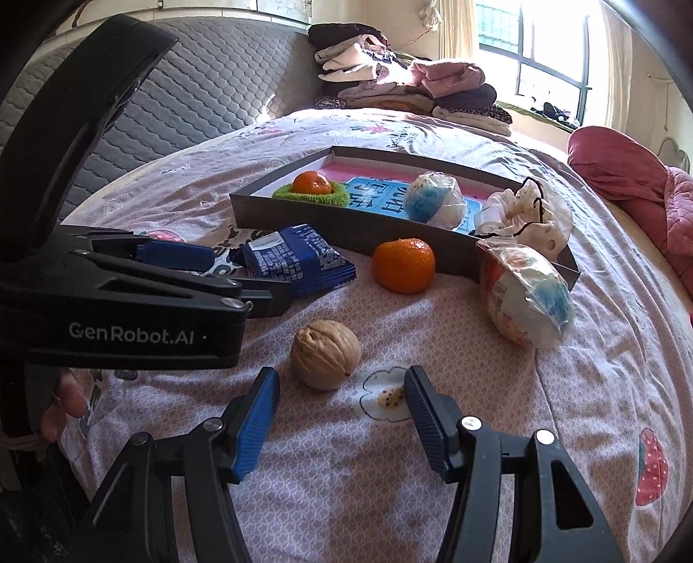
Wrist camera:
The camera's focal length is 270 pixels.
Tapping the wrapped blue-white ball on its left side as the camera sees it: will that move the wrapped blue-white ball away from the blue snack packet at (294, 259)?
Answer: Yes.
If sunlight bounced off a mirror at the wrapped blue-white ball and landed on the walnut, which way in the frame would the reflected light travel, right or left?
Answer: Left.
